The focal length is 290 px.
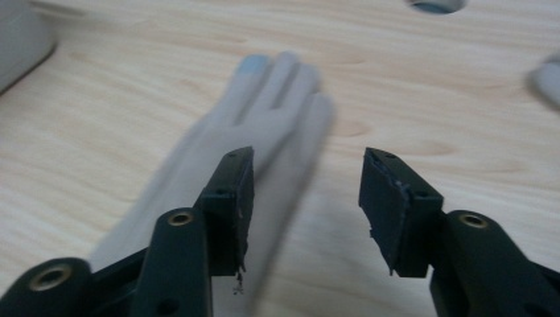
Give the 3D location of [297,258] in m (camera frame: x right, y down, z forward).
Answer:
(0.009, 0.049, 0.141)

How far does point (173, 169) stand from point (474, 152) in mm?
179

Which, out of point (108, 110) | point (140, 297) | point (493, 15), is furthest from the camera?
point (493, 15)

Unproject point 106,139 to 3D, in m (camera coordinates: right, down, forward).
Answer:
(-0.116, -0.013, 0.191)

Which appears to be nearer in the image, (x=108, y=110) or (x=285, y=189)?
(x=285, y=189)

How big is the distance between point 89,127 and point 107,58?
0.08 meters

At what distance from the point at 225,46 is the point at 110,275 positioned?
21.2 cm

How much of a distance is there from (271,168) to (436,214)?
10.7 centimetres

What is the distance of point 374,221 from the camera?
0.296ft

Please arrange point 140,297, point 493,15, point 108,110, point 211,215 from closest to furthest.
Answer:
1. point 140,297
2. point 211,215
3. point 108,110
4. point 493,15

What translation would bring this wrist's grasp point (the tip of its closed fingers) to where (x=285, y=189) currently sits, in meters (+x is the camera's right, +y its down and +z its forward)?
(-0.005, 0.011, 0.049)

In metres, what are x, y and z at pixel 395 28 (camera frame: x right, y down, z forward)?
(0.096, -0.107, 0.236)

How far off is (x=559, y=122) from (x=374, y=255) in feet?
0.48

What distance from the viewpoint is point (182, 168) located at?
0.17m

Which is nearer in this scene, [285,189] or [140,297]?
[140,297]

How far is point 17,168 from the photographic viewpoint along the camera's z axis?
18.3 cm

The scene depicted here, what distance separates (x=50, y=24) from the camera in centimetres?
27.5

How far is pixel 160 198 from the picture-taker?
164mm

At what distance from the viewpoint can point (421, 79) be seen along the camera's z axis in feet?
0.66

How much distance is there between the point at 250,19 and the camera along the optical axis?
25.8 cm

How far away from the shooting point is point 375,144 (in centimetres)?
17.4

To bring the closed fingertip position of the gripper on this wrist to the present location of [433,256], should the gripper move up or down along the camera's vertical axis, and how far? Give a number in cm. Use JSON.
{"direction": "down", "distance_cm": 1.8}

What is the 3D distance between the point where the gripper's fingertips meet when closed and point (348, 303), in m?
0.07

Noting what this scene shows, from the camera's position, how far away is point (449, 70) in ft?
0.67

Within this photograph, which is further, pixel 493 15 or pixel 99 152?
pixel 493 15

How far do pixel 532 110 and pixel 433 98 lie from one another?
0.193ft

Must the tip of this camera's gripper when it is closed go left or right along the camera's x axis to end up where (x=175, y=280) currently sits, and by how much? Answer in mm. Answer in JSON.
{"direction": "left", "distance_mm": 28}
